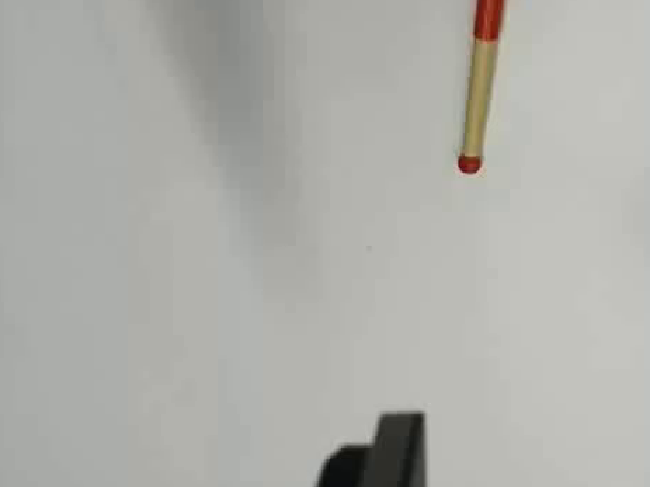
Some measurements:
| pixel (466, 424) range from camera | 745 mm |
| camera range to pixel (595, 442) | 710 mm |
| pixel (190, 454) z distance from camera | 856 mm |
| est. distance pixel (215, 216) to pixel (371, 136) | 137 mm |
| depth to pixel (501, 267) | 680 mm |
| d(pixel (595, 442), pixel (501, 267)) | 150 mm |
| depth at pixel (524, 17) | 603 mm |
